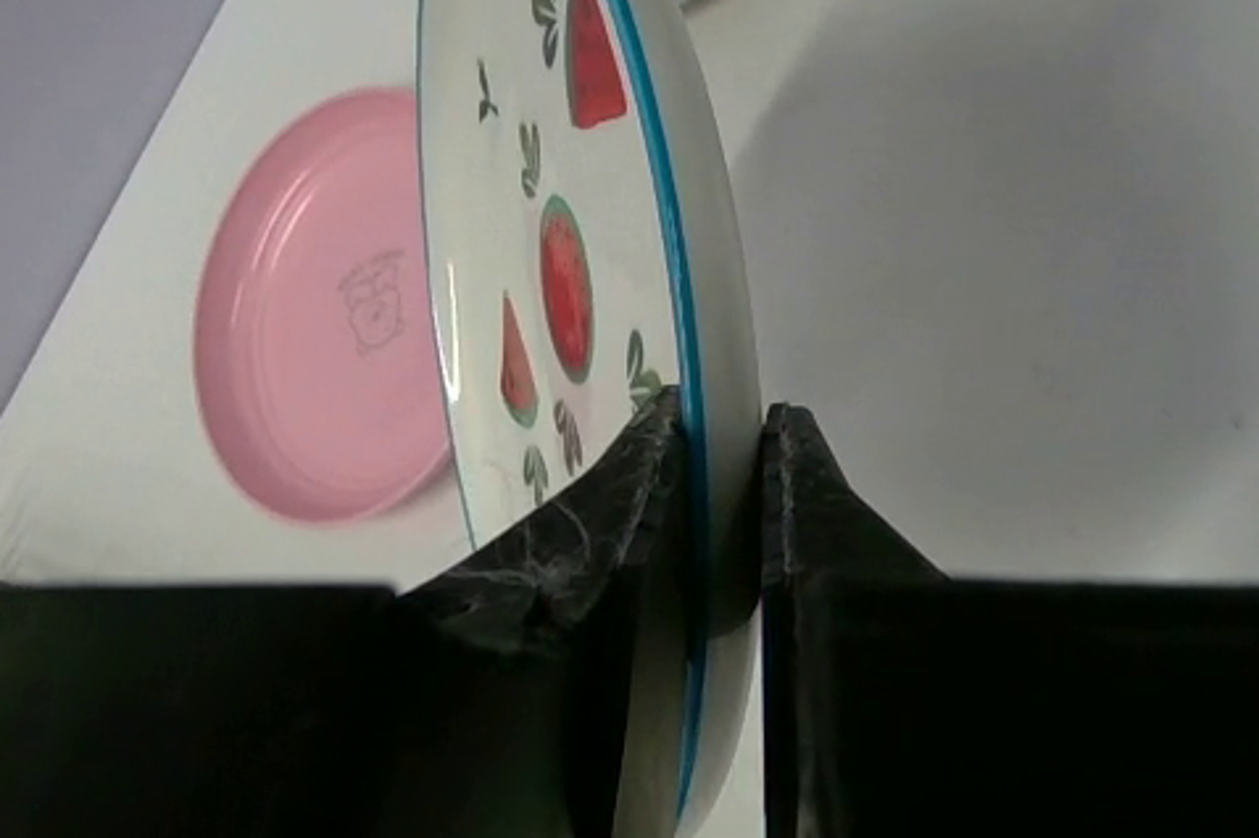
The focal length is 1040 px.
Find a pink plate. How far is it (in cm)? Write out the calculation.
Position in the image: (314, 338)
Edges: (293, 124), (334, 520)
Size in pixels = sqrt((334 - 293)^2 + (520 - 124)^2) = 398 px
Real size ≈ 19.0 cm
Distance from the camera = focal length * real size / size in pixels = 1040 * 19.0 / 398 = 49.6 cm
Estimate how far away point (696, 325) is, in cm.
12.4
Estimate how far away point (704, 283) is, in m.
0.125
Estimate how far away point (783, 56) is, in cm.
40.6
